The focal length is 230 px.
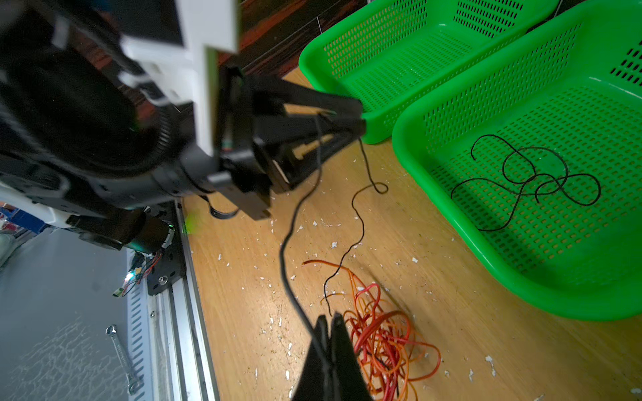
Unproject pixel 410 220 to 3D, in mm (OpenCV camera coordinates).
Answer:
(122, 31, 333)

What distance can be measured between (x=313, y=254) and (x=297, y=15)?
0.606 meters

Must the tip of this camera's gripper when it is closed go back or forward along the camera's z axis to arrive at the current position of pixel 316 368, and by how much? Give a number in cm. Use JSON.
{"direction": "back", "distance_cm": 2.7}

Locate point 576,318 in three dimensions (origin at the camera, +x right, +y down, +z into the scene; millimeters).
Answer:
(185, 84, 167)

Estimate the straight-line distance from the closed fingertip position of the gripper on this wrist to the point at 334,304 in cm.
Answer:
23.4

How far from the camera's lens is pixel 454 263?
0.953 ft

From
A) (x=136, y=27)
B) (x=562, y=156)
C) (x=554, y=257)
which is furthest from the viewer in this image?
(x=562, y=156)

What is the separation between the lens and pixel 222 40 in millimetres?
96

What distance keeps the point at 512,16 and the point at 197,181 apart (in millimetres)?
545

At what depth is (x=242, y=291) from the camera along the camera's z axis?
36.1 centimetres

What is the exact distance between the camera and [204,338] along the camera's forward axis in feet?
1.127

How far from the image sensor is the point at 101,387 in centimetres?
34.7

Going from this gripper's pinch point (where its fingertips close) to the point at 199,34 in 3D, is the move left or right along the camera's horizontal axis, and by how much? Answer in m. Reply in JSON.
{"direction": "left", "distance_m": 0.053}

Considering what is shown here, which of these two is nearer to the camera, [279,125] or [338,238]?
[279,125]

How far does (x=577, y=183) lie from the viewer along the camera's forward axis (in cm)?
28.5

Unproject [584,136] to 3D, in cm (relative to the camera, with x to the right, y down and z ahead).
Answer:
(35.3, -7.9, 30.8)

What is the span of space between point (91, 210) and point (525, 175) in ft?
1.581

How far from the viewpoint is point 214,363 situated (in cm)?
32.4

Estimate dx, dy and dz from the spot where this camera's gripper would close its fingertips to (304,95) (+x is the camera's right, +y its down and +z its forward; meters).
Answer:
(-0.016, -0.119, 0.067)

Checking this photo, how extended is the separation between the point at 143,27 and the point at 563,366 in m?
0.401

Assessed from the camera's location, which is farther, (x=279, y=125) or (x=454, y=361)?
(x=454, y=361)

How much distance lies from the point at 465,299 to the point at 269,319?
0.858 feet

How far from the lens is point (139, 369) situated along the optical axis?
1.134 ft

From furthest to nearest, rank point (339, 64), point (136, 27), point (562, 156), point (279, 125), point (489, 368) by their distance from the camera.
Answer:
point (339, 64), point (562, 156), point (489, 368), point (279, 125), point (136, 27)

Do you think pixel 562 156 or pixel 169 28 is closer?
pixel 169 28

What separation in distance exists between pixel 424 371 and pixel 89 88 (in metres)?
0.363

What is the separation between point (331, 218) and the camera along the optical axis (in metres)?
0.374
